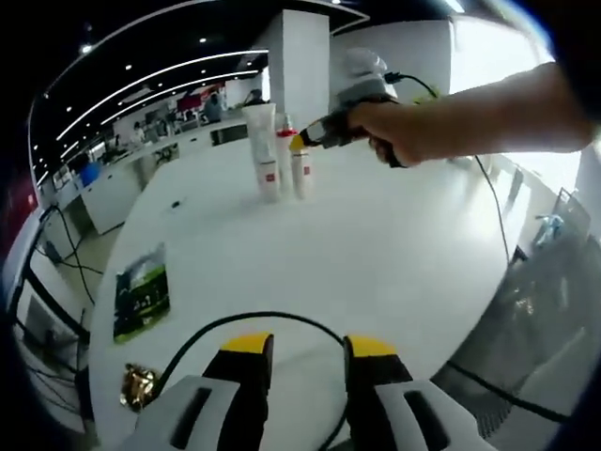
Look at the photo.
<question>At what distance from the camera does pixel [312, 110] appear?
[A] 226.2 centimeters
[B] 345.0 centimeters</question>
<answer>[A]</answer>
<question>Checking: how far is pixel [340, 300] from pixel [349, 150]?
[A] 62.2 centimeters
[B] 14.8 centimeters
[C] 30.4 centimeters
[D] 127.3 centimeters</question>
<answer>[A]</answer>
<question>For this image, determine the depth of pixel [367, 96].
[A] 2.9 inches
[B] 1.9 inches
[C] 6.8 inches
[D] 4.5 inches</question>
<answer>[C]</answer>
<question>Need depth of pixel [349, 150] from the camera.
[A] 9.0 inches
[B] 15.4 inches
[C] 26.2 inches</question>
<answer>[C]</answer>
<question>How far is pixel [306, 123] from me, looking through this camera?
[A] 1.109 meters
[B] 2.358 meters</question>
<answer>[B]</answer>
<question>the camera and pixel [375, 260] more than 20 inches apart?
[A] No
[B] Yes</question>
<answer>[A]</answer>
